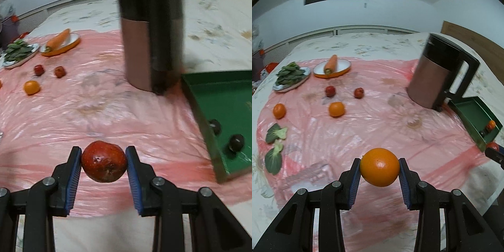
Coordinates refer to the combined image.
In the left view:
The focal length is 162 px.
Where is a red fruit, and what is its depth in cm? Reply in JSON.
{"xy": [102, 161], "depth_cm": 10.0}
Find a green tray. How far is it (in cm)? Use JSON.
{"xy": [242, 100], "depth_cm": 24.8}
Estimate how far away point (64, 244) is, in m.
0.14
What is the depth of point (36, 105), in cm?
36.0
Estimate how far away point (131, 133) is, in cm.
25.0
